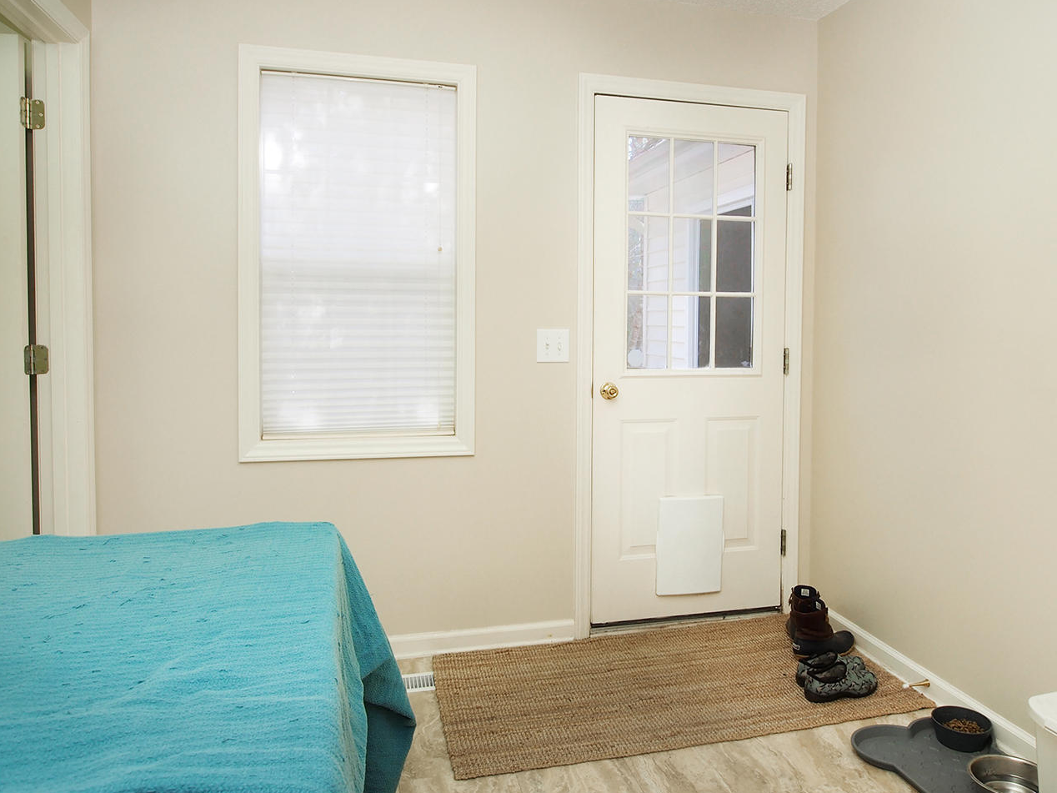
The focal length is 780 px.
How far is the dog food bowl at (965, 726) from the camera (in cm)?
225.4
